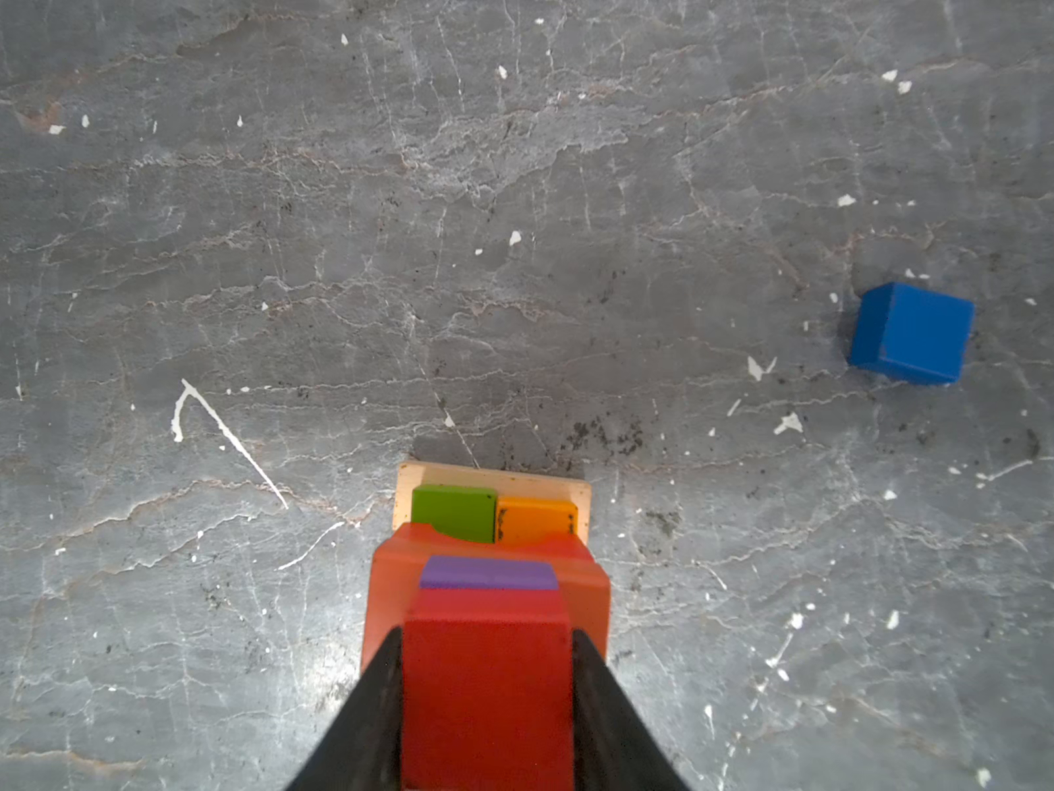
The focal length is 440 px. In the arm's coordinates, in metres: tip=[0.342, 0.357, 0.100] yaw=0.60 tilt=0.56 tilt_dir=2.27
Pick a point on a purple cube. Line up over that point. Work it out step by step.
Purple cube: at (489, 574)
Spot straight below the gripper: (482, 651)
Error right in the image: about 0.002 m
Error up in the image: about 0.013 m
Image right, in the arm's axes = (cos(yaw), sin(yaw)) = (cos(0.60), sin(0.60)) = (0.825, 0.565)
Image up, in the arm's axes = (-sin(yaw), cos(yaw)) = (-0.565, 0.825)
Move = error right * image right + error up * image up = 0.002 * (0.825, 0.565) + 0.013 * (-0.565, 0.825) = (-0.006, 0.012) m
Target = tip + move = (0.342, 0.357) + (-0.006, 0.012) = (0.336, 0.369) m
Distance to move = sqrt((-0.006)^2 + 0.012^2) = 0.013 m
Lined up already (within 0.02 m)? 0.013 < 0.02, so yes
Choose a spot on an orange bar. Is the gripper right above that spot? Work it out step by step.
Orange bar: at (537, 516)
Spot straight below the gripper: (482, 651)
Error right in the image: about 0.015 m
Error up in the image: about 0.017 m
Image right, in the arm's axes = (cos(yaw), sin(yaw)) = (cos(0.60), sin(0.60)) = (0.825, 0.565)
Image up, in the arm's axes = (-sin(yaw), cos(yaw)) = (-0.565, 0.825)
Move = error right * image right + error up * image up = 0.015 * (0.825, 0.565) + 0.017 * (-0.565, 0.825) = (0.003, 0.022) m
Target = tip + move = (0.342, 0.357) + (0.003, 0.022) = (0.345, 0.379) m
Distance to move = sqrt(0.003^2 + 0.022^2) = 0.022 m
Lined up (within 0.02 m)? 0.022 >= 0.02, so no
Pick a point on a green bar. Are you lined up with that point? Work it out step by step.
Green bar: at (454, 509)
Spot straight below the gripper: (482, 651)
Error right in the image: about -0.013 m
Error up in the image: about 0.020 m
Image right, in the arm's axes = (cos(yaw), sin(yaw)) = (cos(0.60), sin(0.60)) = (0.825, 0.565)
Image up, in the arm's axes = (-sin(yaw), cos(yaw)) = (-0.565, 0.825)
Move = error right * image right + error up * image up = -0.013 * (0.825, 0.565) + 0.020 * (-0.565, 0.825) = (-0.022, 0.009) m
Target = tip + move = (0.342, 0.357) + (-0.022, 0.009) = (0.320, 0.366) m
Distance to move = sqrt((-0.022)^2 + 0.009^2) = 0.024 m
Lined up (within 0.02 m)? 0.024 >= 0.02, so no
